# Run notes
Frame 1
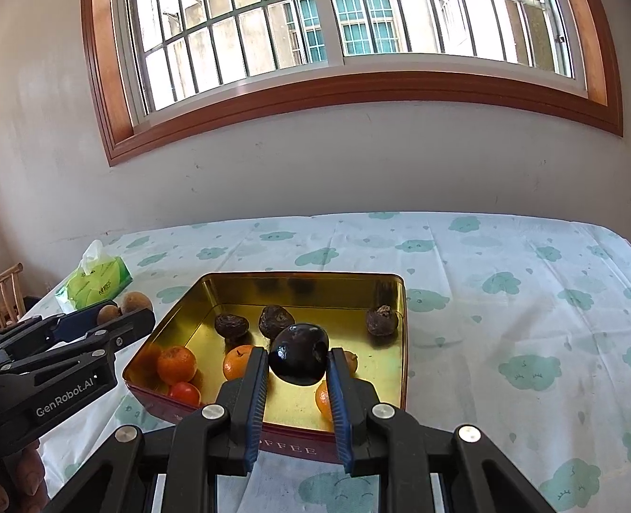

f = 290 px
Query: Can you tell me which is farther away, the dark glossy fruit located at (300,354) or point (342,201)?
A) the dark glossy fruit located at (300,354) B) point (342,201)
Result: B
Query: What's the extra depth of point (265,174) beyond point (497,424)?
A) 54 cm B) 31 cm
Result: A
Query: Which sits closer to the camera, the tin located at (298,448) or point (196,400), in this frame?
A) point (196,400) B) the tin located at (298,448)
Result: B
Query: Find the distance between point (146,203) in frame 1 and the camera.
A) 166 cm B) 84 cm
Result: B
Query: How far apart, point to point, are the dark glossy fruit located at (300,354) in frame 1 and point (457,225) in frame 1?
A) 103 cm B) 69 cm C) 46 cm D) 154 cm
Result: C
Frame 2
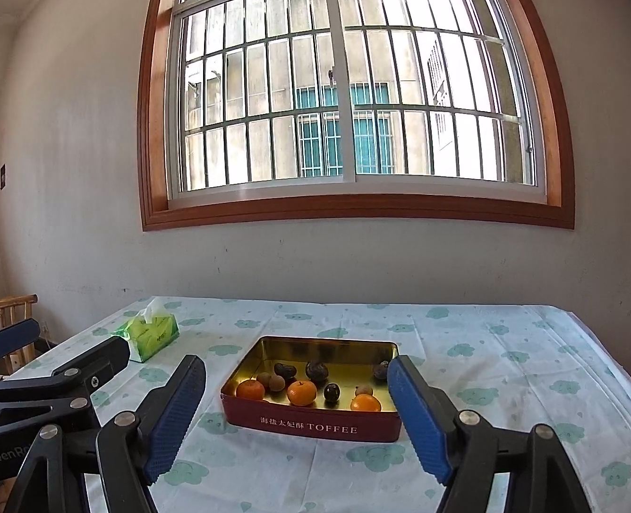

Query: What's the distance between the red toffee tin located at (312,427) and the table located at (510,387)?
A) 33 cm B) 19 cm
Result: A
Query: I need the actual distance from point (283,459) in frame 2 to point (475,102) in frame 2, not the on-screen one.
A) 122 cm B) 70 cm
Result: A
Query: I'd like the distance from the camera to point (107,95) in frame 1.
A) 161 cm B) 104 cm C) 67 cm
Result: C
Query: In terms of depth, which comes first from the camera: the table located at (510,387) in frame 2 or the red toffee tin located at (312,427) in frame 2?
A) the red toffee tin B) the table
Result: A
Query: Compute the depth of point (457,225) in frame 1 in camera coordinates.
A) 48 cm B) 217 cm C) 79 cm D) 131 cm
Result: A
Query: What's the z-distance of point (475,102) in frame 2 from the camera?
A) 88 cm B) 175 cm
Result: A
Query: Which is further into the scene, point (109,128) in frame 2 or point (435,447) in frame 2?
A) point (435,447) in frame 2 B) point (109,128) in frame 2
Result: B
